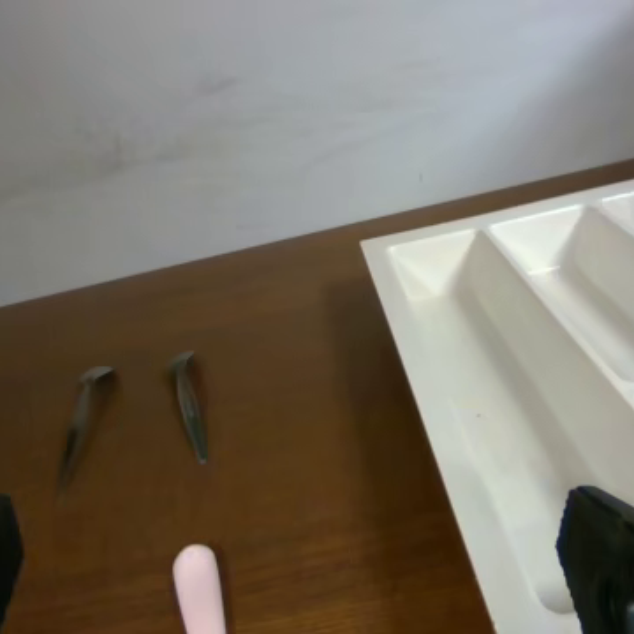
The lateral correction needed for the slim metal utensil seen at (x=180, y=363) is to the left.
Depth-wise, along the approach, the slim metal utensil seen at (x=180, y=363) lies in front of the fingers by 0.322 meters.
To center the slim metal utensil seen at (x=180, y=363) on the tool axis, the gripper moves 0.091 meters to the left and 0.161 meters down.
